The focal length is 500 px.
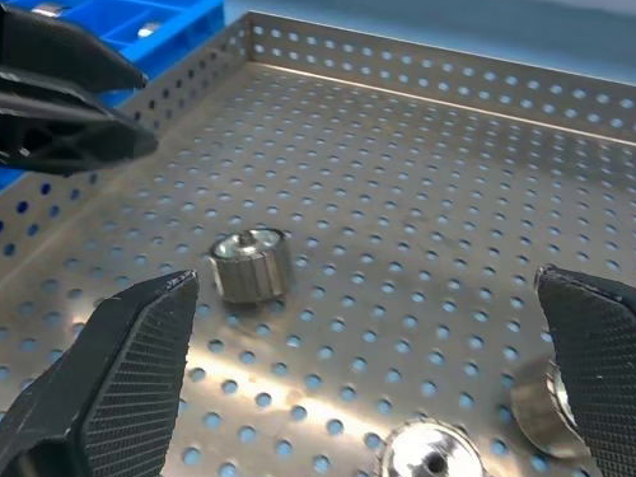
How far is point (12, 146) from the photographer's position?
0.15 meters

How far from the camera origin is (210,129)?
342mm

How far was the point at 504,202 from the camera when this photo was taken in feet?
1.01

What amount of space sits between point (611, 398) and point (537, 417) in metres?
0.13

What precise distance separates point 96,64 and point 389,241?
0.549ft

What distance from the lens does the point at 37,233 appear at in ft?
0.81

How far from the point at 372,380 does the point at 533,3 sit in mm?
534

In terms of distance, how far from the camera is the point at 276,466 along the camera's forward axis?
188mm

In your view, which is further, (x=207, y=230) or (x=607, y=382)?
(x=207, y=230)

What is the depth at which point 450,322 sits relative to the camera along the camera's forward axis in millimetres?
240

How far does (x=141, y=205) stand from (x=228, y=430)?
0.14 meters

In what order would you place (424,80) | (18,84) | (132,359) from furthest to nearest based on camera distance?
(424,80) > (18,84) > (132,359)

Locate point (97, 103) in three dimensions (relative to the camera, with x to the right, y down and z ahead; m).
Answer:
(-0.073, -0.044, 0.162)

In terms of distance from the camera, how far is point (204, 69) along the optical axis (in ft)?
1.15

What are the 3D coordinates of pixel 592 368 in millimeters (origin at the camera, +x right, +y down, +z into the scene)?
(44, 21, 82)

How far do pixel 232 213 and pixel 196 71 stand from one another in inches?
4.78

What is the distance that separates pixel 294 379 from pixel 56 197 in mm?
152

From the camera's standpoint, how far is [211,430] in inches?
7.72

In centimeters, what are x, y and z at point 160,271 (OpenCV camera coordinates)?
(-7.9, 1.7, 24.9)

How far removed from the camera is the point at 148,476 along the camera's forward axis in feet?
0.24

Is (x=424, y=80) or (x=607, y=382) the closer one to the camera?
(x=607, y=382)

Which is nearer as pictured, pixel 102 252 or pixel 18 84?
pixel 18 84

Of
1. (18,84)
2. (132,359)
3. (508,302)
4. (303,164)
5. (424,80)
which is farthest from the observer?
(424,80)
